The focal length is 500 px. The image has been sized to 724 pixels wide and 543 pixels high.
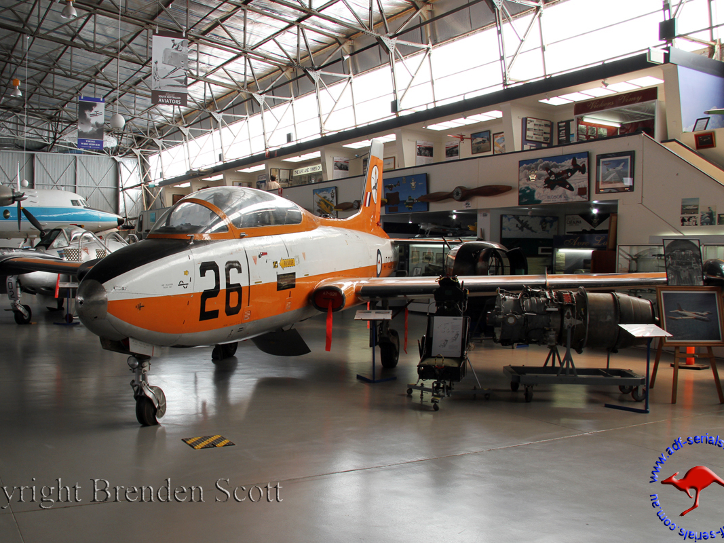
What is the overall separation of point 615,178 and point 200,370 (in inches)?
362

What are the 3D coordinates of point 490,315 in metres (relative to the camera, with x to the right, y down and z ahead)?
(1.60, 0.54, 6.31)

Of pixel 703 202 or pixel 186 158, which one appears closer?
pixel 703 202

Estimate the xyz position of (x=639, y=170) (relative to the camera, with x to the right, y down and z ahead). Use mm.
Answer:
(5665, -2074, 10469)

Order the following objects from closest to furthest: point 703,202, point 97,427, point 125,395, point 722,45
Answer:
1. point 97,427
2. point 125,395
3. point 703,202
4. point 722,45

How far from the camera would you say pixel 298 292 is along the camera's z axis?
640 centimetres

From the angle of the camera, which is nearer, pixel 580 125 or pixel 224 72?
pixel 580 125

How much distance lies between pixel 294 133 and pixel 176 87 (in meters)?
12.6

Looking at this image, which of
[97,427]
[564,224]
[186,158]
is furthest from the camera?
[186,158]

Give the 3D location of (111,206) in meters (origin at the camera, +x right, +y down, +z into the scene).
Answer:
(-20.33, -5.26, 40.24)

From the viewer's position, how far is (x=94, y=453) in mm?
4202

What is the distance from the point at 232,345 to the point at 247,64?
1891 cm

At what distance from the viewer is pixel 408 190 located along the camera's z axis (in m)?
16.1

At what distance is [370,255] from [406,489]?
5.46m

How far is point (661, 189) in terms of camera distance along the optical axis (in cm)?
1015

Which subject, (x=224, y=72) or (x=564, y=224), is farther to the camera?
(x=224, y=72)

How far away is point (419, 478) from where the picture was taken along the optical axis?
12.6 feet

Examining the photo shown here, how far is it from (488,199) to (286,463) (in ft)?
35.7

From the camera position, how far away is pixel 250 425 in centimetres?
508

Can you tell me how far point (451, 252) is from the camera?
9.29m

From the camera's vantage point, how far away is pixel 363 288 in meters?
7.12

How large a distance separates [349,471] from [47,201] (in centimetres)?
2433

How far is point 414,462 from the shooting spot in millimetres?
4176
